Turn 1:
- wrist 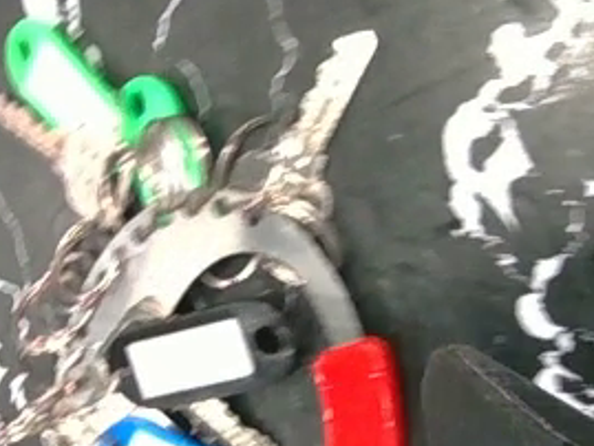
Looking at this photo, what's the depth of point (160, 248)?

About 23.4 cm from the camera.

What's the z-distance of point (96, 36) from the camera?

The depth is 23.9 cm.

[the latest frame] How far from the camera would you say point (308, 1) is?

It's 21.3 cm away.

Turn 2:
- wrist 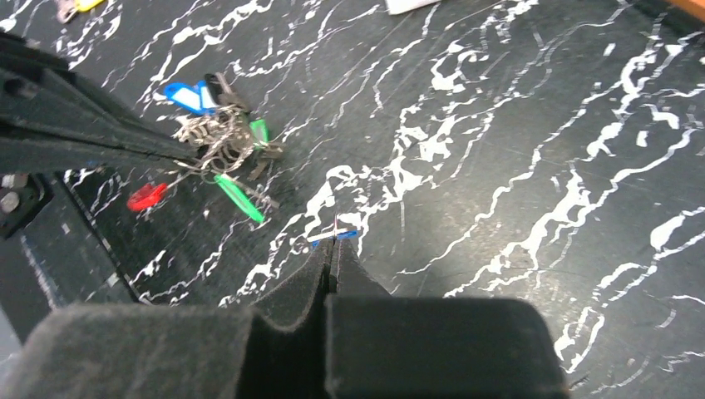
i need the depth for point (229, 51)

The depth is 33.2 cm.

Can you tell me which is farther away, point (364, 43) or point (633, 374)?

Point (364, 43) is further.

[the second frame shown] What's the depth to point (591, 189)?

Somewhere near 24.7 cm.

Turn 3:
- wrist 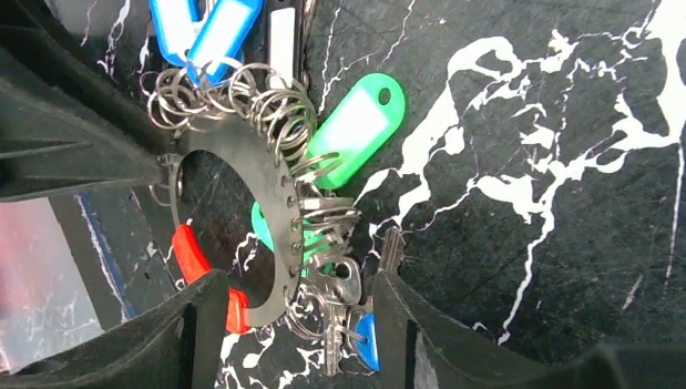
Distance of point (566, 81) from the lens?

12.8 cm, roughly.

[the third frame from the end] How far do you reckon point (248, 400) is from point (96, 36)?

Estimated: 9.8 cm.

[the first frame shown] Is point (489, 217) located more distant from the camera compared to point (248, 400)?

No.

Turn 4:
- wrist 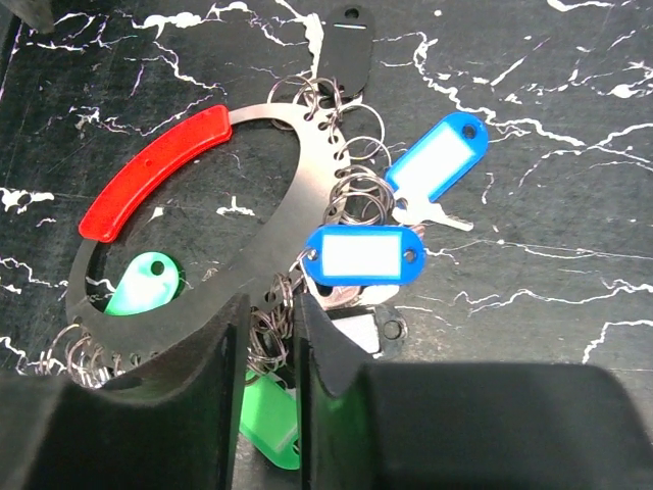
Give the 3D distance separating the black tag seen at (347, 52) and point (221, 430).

Straight line: 16.9 cm.

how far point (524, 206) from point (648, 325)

Approximately 5.9 cm.

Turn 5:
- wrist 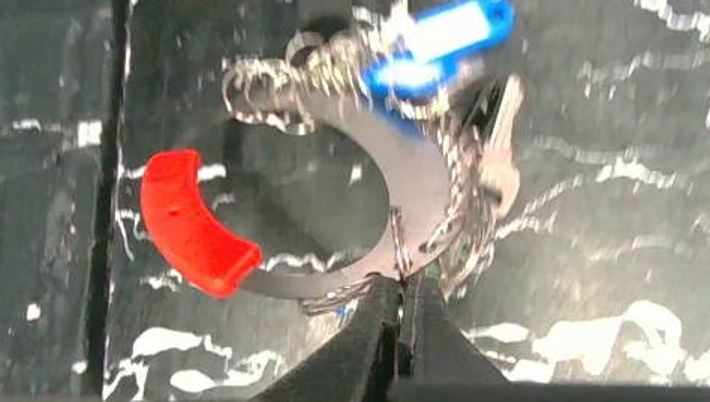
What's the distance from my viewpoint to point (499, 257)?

It's about 23.6 cm away.

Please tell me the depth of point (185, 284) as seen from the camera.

26.0 cm, roughly.

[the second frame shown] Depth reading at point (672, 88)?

Roughly 24.5 cm from the viewpoint.

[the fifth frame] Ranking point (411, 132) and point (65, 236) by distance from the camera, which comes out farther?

Point (65, 236) is more distant.

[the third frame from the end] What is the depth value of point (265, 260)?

It's 21.7 cm away.

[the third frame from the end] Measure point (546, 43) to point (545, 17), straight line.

The distance is about 0.7 cm.

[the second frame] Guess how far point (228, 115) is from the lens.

Its depth is about 24.8 cm.

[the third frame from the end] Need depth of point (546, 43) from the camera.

Depth: 13.0 cm.

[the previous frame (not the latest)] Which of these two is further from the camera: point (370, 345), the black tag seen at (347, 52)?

The farther one is the black tag seen at (347, 52).

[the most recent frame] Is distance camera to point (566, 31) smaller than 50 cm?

Yes.

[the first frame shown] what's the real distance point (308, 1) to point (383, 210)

Best guess: 4.9 cm.

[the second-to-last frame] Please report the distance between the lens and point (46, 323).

It's about 18.0 cm away.

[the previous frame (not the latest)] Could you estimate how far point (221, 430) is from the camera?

8.6 cm from the camera.

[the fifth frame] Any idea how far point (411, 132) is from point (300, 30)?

Estimated: 8.3 cm.

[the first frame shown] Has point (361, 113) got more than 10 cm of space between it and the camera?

Yes.

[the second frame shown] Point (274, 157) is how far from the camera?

Depth: 30.4 cm.

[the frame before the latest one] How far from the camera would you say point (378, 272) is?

Approximately 16.3 cm.

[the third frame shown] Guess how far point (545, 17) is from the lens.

I'd say 13.0 cm.

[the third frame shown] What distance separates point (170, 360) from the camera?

Its depth is about 8.4 cm.

